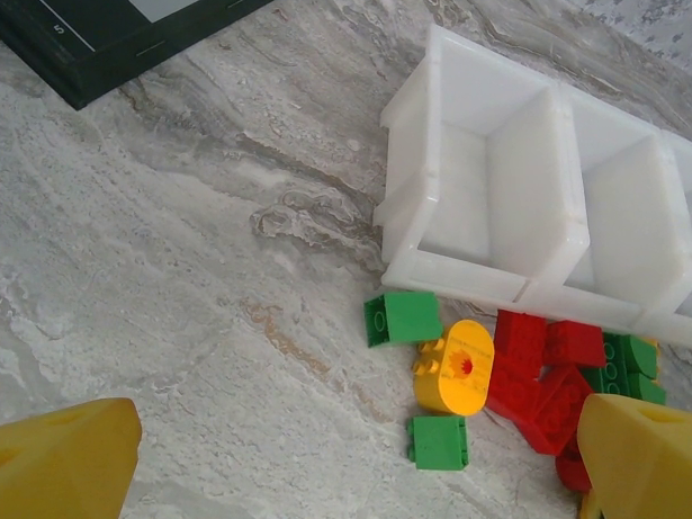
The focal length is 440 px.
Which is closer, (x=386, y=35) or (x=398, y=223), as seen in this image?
(x=398, y=223)

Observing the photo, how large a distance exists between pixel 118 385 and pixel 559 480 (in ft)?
1.027

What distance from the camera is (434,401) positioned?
0.934ft

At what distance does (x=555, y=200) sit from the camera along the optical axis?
0.311 meters

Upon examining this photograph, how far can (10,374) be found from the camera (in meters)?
0.221

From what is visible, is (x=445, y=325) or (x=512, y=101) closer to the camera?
(x=445, y=325)

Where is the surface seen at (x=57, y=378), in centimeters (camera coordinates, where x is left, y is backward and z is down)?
(14.9, -22.8, 6.2)

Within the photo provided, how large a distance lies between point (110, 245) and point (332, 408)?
16.5 centimetres

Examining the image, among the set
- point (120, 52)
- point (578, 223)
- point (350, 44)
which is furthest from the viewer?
point (350, 44)

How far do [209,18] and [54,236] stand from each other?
0.181m

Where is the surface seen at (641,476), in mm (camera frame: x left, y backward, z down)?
(-50, -74, 37)

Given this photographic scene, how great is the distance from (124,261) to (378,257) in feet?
0.551

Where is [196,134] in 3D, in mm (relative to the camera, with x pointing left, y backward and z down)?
(101, -299, -85)

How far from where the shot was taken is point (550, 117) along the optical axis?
0.332m

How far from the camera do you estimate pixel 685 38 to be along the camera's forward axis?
604mm

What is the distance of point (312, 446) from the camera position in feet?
0.875

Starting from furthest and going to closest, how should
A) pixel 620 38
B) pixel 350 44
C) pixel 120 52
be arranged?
1. pixel 620 38
2. pixel 350 44
3. pixel 120 52

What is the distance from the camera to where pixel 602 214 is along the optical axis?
1.352ft

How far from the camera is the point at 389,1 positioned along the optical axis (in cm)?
41.6

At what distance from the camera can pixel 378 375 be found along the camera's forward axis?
297mm

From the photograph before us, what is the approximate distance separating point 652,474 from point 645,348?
354mm

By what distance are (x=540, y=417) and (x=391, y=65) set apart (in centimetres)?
31.1

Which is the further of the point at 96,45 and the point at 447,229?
the point at 447,229
